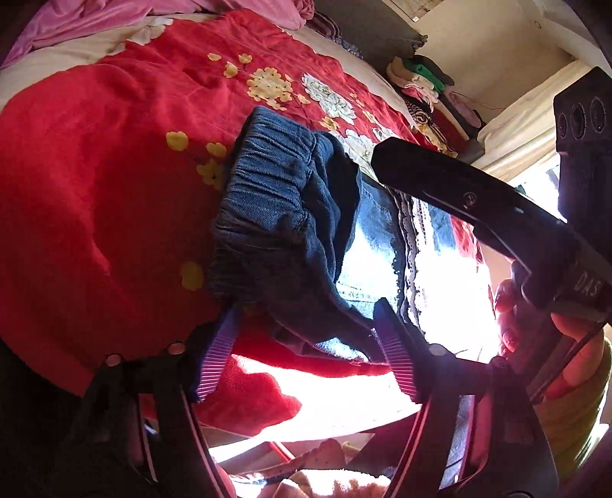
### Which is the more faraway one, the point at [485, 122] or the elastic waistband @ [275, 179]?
the point at [485, 122]

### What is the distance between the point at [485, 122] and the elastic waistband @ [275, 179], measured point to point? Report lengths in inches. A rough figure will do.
~99 in

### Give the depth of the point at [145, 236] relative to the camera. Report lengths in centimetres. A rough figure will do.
~10 cm

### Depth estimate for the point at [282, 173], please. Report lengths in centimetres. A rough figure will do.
~11 cm

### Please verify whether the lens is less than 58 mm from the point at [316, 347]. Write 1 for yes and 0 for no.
0

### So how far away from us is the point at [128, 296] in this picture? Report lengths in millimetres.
~88 mm

